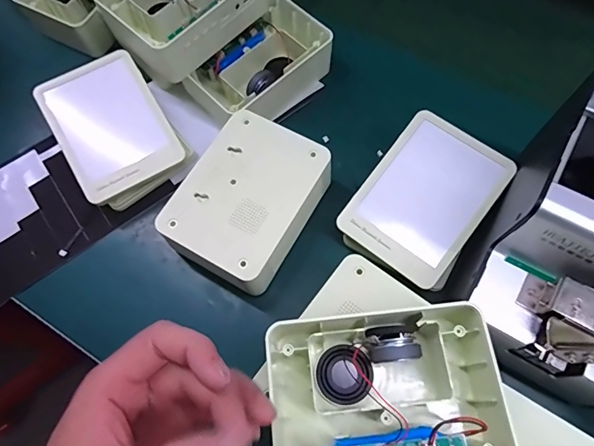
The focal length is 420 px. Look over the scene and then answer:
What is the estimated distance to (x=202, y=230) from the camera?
353 millimetres

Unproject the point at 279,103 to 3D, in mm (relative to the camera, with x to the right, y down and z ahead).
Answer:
(-18, -126, 442)

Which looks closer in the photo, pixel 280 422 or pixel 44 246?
pixel 280 422

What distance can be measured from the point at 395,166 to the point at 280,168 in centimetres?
10.3

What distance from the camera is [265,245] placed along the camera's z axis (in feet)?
1.117

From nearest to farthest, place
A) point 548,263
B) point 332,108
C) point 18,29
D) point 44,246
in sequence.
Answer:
1. point 548,263
2. point 44,246
3. point 332,108
4. point 18,29

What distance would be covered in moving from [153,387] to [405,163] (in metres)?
0.273

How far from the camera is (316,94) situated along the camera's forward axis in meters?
0.462

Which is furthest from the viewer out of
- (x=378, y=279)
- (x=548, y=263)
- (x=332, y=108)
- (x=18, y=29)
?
(x=18, y=29)

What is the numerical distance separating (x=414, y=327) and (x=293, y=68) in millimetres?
275

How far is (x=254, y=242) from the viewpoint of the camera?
34.2 centimetres

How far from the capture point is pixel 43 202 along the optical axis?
0.425 metres

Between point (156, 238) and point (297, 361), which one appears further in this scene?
point (156, 238)

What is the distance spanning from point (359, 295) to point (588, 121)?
0.197 metres

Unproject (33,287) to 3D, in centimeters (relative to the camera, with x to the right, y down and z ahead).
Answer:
(-24.8, 6.1, 39.6)

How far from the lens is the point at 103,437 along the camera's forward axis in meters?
0.195

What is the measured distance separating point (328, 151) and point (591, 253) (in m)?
0.208

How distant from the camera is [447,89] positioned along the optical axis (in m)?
0.503

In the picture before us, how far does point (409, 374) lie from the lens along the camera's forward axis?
30.2 centimetres

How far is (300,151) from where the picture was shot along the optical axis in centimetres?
37.3

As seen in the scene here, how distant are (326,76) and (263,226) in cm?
21.8

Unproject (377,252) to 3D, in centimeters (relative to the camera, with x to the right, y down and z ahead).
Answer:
(7.0, 2.6, 36.6)
